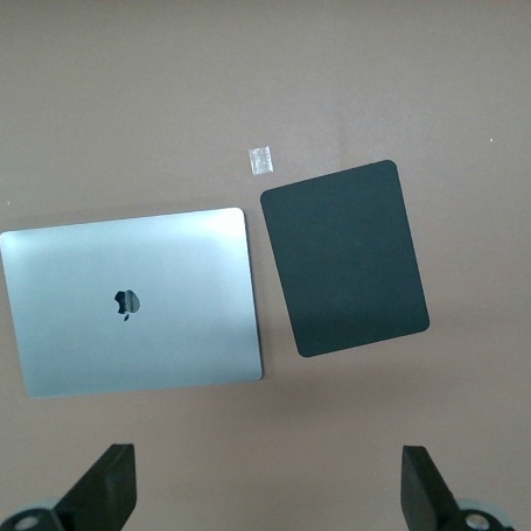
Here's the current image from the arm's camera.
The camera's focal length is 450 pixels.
> What move in the gripper's own frame would carry the fingertips to the closed silver laptop seen at x=131, y=302? (Unit: centimetres) Format: JSON Positive means right and up and forward.
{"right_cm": -19.2, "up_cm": 0.7, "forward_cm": 38.6}
